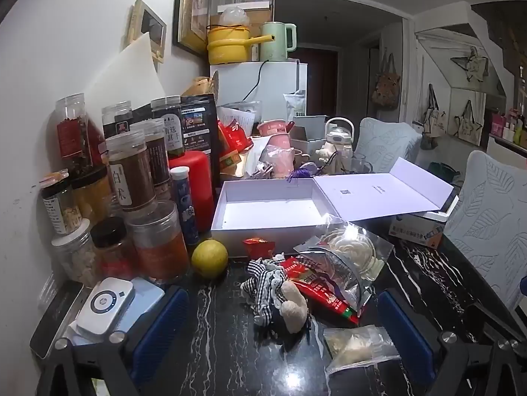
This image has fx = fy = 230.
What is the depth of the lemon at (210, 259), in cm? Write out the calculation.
Actual size ≈ 5.3 cm
Edge pixels: (197, 246), (222, 271)
Apparent size = √((222 - 197)² + (271 - 246)²) = 35 px
Depth = focal length · actual size / apparent size = 230 · 5.3 / 35 = 34.8 cm
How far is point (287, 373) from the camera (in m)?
0.213
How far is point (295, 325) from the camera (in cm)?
24.5
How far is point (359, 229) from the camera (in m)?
0.351
